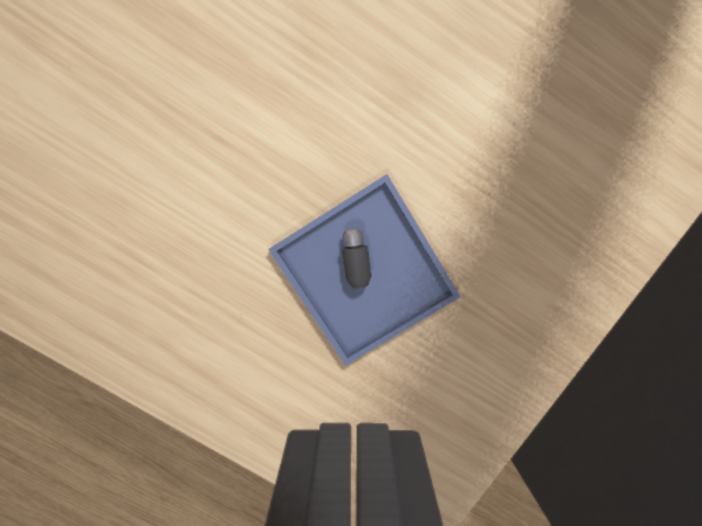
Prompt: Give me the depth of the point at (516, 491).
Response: Its depth is about 1154 mm.

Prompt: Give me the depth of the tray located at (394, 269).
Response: Its depth is about 333 mm.

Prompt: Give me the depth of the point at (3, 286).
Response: Its depth is about 337 mm.

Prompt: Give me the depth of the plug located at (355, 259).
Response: Its depth is about 311 mm.

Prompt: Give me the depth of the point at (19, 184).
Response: Its depth is about 323 mm.

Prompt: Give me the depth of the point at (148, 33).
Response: Its depth is about 306 mm.

